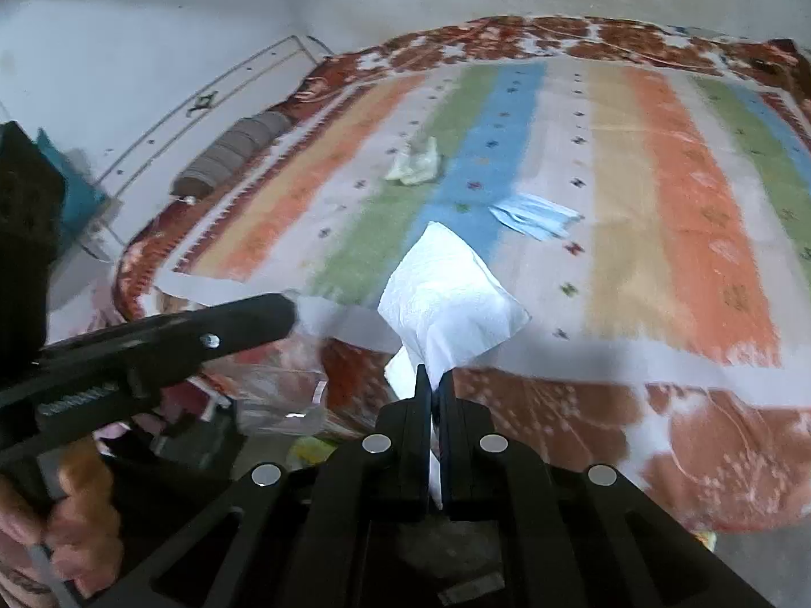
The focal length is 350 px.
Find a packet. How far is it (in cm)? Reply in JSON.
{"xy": [472, 587], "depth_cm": 32.9}
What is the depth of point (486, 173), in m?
0.48
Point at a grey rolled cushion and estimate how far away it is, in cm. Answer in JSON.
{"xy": [229, 155], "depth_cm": 81.8}
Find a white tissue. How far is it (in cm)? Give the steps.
Location: (446, 295)
Endpoints: (400, 340), (487, 266)
Apparent size = sqrt((487 - 400)^2 + (340 - 266)^2) = 114 px
Actual size: about 4.1 cm
Distance from the camera = focal length * actual size / apparent size = 350 * 4.1 / 114 = 12.6 cm
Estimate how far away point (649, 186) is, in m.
0.38
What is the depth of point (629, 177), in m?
0.40
